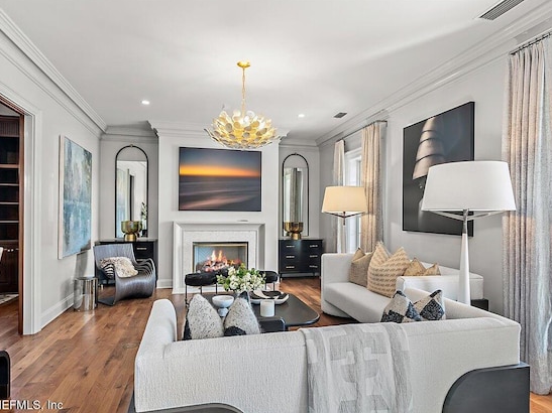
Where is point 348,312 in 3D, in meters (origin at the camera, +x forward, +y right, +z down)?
(3.75, 0.73, 1.06)

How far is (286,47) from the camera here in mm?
3334

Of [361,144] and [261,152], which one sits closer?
[361,144]

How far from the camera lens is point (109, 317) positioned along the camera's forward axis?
4.38 m

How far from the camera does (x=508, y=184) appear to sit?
244cm

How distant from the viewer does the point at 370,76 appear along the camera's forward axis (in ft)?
13.2

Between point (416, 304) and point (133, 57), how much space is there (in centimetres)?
323

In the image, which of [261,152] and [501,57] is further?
[261,152]

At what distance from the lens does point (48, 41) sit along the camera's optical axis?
3.24 metres

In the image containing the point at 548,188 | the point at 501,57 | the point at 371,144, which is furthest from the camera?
the point at 371,144

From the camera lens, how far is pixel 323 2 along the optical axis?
8.57 feet

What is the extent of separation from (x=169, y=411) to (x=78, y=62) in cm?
358

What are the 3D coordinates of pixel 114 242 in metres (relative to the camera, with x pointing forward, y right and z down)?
(6.36, -2.74, 0.61)

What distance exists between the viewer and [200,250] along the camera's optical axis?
6.28 m

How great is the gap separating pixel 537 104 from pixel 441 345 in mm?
2026

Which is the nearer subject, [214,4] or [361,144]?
[214,4]

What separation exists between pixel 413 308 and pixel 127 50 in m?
3.17

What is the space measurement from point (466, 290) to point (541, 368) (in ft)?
2.40

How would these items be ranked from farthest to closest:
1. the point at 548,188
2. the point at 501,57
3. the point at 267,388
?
the point at 501,57, the point at 548,188, the point at 267,388

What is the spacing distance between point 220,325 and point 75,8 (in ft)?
8.22

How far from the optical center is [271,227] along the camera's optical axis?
21.5 ft

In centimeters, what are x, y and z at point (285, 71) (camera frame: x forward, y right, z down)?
(388, 9, -140)

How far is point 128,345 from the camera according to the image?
3480 millimetres
